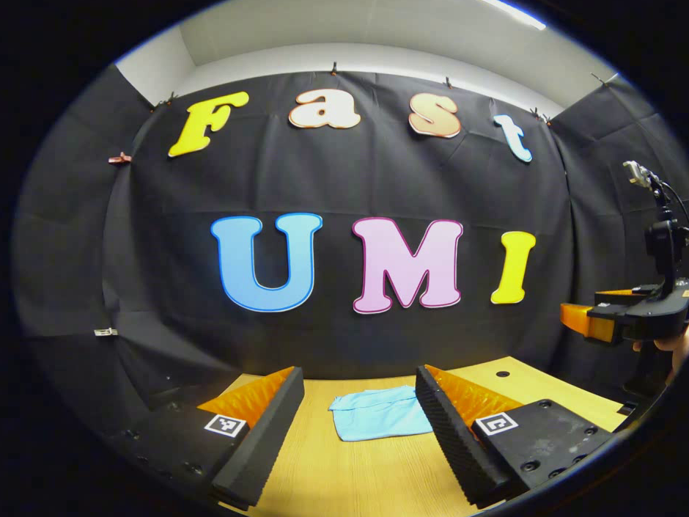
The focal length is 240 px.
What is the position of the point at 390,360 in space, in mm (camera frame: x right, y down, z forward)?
(148, 388, 719)

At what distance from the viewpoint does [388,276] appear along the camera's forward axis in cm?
67.9

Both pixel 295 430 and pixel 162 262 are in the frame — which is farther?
pixel 162 262

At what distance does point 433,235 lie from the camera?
2.245ft

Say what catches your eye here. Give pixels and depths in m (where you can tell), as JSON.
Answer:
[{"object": "light blue shirt", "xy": [380, 422], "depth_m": 0.466}, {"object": "wooden tabletop", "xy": [360, 479]}]

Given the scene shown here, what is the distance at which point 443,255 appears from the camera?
2.252 feet

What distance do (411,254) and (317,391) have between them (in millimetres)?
583

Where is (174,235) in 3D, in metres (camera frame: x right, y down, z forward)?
(-0.560, -0.088, 0.623)

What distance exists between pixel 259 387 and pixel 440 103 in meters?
1.048

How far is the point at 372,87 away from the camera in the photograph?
2.219 ft

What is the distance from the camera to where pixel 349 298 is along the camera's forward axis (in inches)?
26.64

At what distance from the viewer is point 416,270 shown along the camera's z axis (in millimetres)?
683

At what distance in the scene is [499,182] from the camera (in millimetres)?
684

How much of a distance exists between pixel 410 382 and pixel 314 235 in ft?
2.093

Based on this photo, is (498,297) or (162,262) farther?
(498,297)

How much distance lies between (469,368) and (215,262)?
974mm

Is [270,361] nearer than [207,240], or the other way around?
[207,240]

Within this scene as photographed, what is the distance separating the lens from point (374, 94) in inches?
26.69
